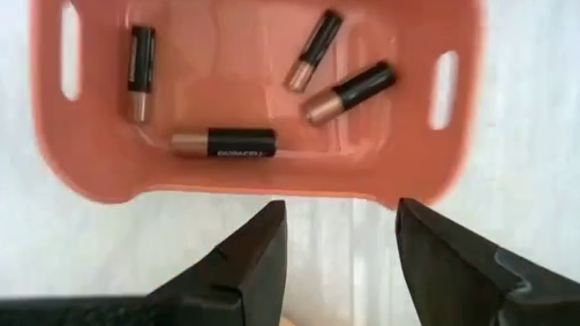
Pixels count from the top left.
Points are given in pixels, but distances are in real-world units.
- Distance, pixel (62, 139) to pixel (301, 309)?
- 14.4 cm
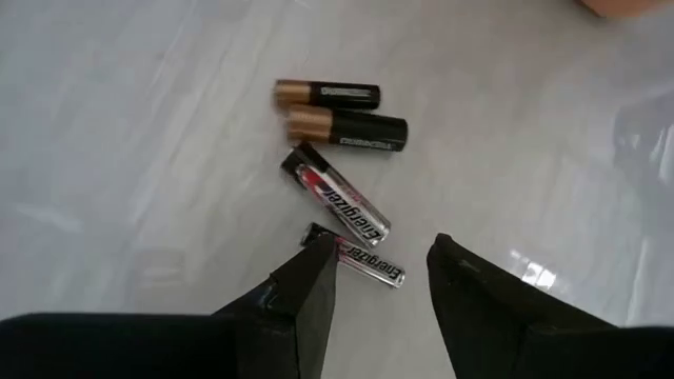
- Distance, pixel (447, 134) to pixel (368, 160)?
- 4.4 cm
